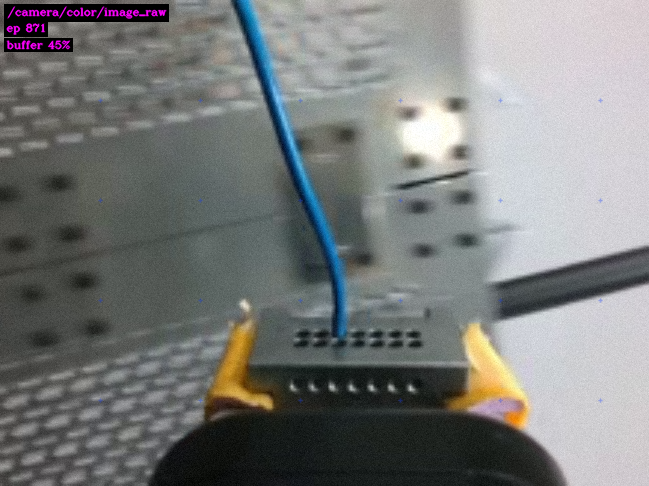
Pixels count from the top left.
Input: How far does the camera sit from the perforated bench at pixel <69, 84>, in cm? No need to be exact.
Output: Around 36cm.
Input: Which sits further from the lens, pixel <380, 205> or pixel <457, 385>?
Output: Pixel <380, 205>.
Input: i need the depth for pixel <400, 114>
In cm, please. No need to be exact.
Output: Around 38cm.
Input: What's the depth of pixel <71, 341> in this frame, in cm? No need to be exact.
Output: Around 38cm.
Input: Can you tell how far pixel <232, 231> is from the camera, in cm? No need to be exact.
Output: Around 38cm.
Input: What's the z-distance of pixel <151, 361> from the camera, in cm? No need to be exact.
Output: Around 39cm.
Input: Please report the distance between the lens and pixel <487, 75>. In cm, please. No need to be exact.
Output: Around 41cm.
